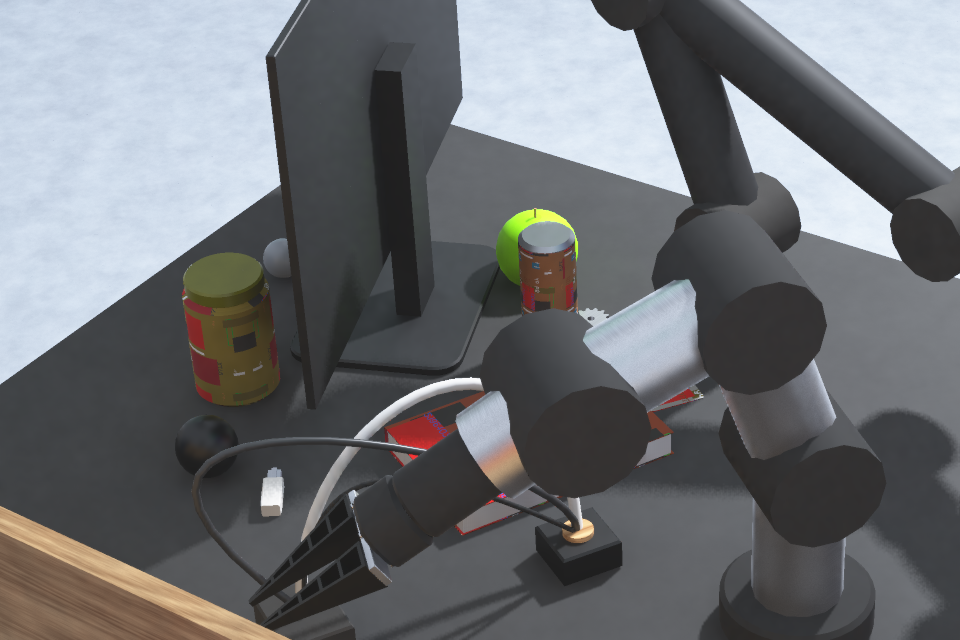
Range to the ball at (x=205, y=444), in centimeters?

~207 cm

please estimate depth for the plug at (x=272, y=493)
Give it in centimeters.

~206 cm

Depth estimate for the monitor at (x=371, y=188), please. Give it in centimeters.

~216 cm

